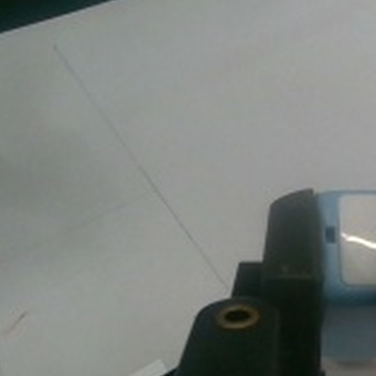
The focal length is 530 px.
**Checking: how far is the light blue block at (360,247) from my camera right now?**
Approximately 85 mm

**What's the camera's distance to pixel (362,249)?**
Approximately 85 mm

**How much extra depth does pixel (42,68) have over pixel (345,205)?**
Approximately 313 mm

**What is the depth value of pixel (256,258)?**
Approximately 235 mm

